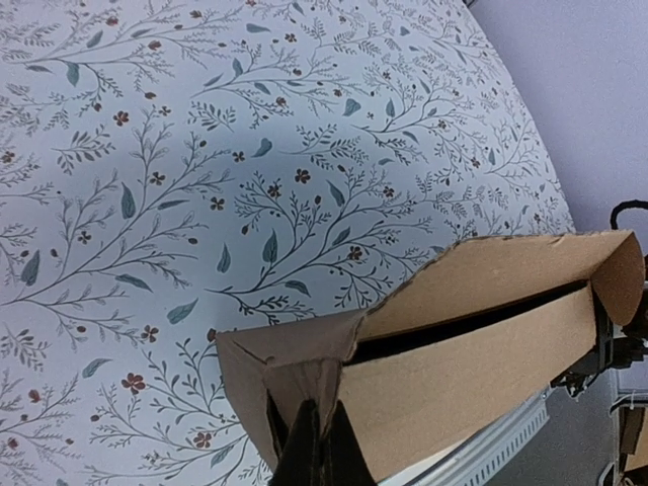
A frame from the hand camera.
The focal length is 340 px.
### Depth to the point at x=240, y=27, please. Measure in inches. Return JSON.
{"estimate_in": 14.6}

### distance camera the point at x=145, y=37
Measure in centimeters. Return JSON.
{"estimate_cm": 31.9}

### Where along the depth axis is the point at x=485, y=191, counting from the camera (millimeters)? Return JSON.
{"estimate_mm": 463}

